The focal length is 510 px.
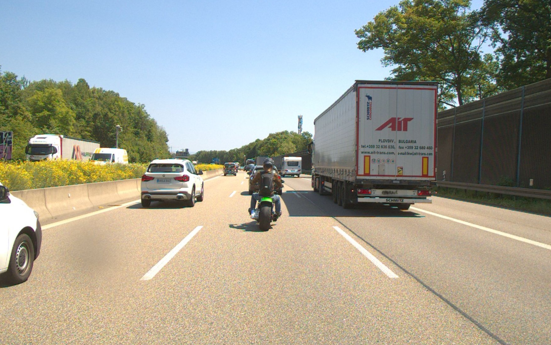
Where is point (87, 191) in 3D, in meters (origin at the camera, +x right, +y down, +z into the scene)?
(-6.36, 0.62, 17.31)

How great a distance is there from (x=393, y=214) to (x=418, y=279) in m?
9.34

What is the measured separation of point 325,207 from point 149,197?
6176mm

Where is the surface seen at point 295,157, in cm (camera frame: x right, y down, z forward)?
(254, -183, 6602)

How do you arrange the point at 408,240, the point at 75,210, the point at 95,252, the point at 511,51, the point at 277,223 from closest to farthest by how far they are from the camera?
the point at 95,252 < the point at 408,240 < the point at 277,223 < the point at 75,210 < the point at 511,51

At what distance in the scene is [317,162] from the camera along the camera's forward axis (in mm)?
28588

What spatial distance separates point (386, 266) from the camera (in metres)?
7.86

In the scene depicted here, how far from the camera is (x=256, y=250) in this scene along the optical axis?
30.2 ft

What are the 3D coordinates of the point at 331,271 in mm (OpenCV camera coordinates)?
(807, 1365, 7389)

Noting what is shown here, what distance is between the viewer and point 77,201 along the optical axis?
54.0 ft

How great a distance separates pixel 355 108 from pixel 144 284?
444 inches

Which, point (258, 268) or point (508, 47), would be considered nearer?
point (258, 268)

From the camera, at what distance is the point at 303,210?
17.2m

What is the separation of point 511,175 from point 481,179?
325cm

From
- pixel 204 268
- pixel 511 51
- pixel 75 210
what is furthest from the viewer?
pixel 511 51

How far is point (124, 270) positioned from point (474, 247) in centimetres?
639

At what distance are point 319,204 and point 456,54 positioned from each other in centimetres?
4139

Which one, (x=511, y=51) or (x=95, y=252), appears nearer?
(x=95, y=252)

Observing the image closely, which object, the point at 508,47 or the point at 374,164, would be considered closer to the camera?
the point at 374,164

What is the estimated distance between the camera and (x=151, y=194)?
672 inches

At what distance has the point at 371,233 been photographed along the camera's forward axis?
11.6 metres

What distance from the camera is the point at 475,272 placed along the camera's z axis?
24.3 ft

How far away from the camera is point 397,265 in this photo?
7785 mm
